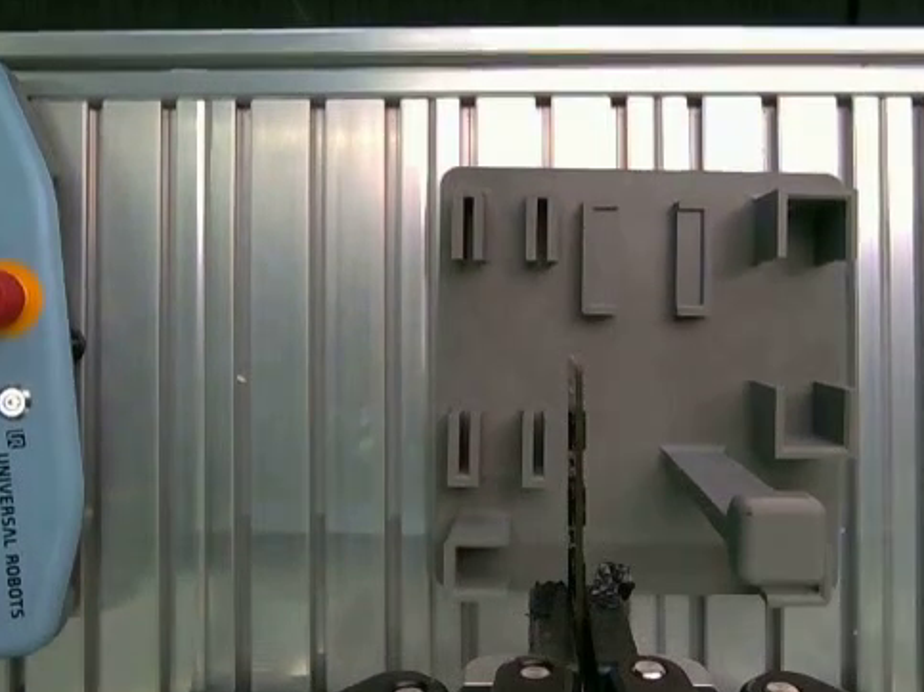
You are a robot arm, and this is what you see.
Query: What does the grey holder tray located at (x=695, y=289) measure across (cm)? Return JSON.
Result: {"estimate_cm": 20.1}
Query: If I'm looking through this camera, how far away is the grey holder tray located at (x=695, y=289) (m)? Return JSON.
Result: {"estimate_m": 0.380}
